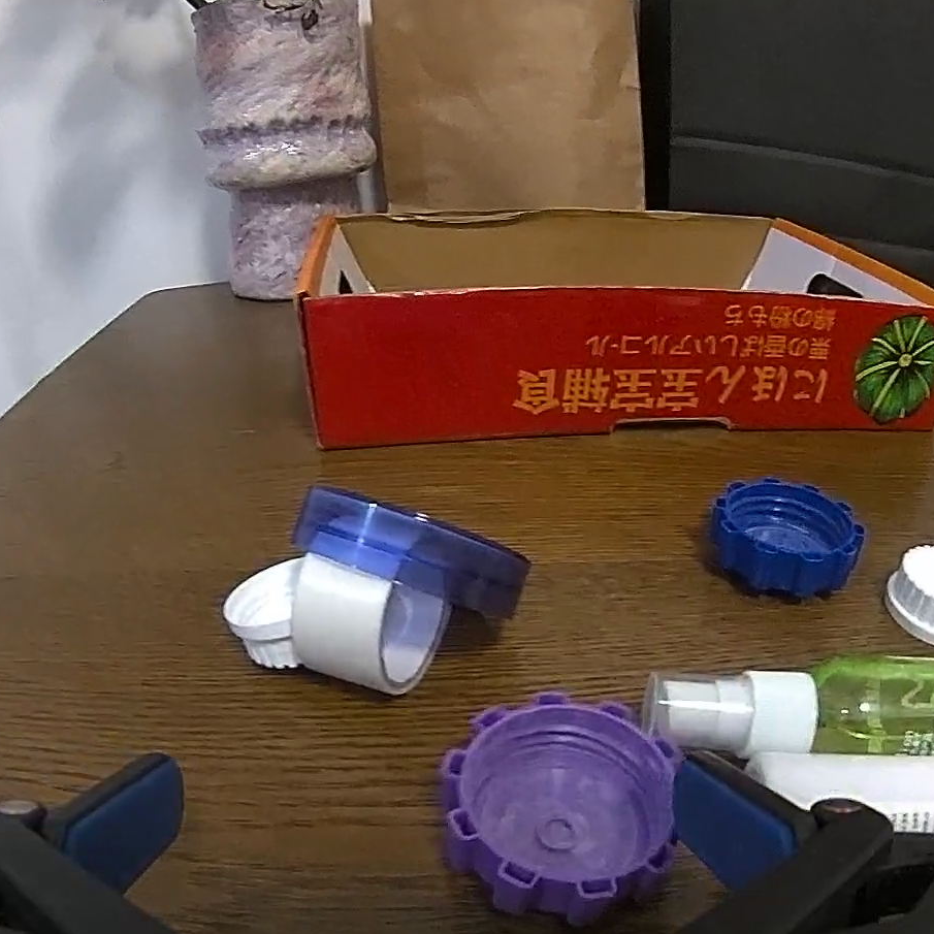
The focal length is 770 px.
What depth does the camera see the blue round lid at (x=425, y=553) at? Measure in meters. 0.189 meters
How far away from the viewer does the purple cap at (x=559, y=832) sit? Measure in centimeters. 15.1 centimeters
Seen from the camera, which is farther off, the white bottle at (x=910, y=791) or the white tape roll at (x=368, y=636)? the white tape roll
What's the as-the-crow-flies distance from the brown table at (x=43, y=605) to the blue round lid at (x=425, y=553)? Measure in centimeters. 15.2 centimeters
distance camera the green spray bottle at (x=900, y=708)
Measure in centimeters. 15.8 centimeters
